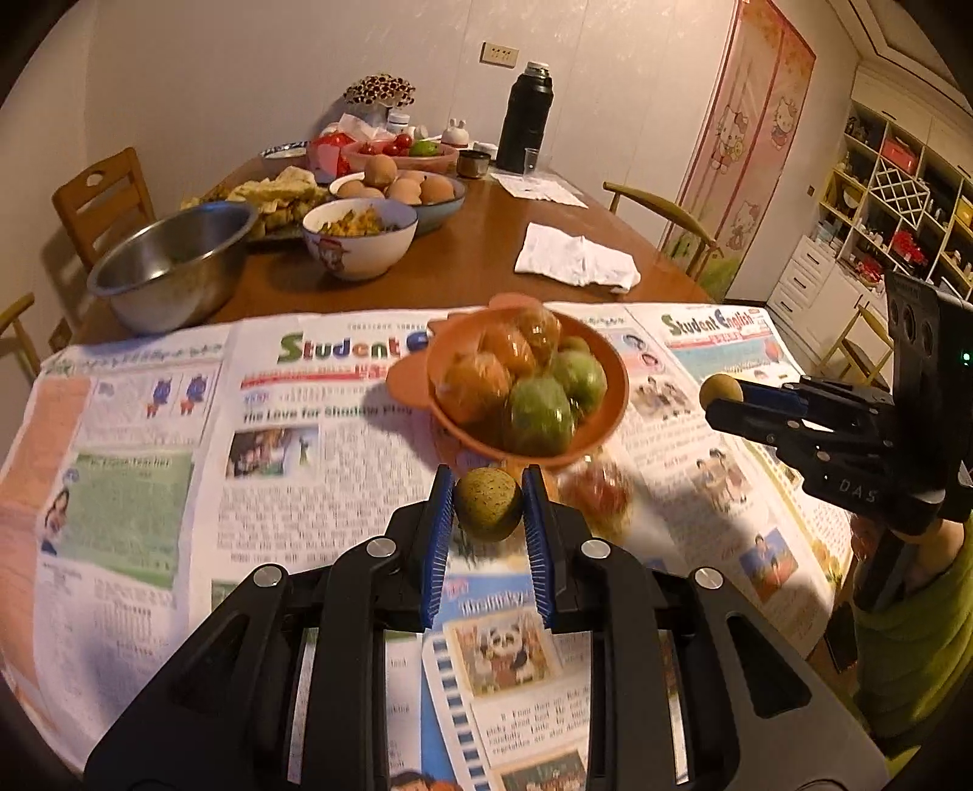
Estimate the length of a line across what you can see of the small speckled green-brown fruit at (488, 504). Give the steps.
Physical size ≈ 2.5 cm
Edge pixels: (488, 467), (488, 543)
Size in the image = 543 - 467 = 76 px
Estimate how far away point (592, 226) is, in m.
0.593
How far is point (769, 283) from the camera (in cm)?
228.9
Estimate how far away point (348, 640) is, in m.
0.051
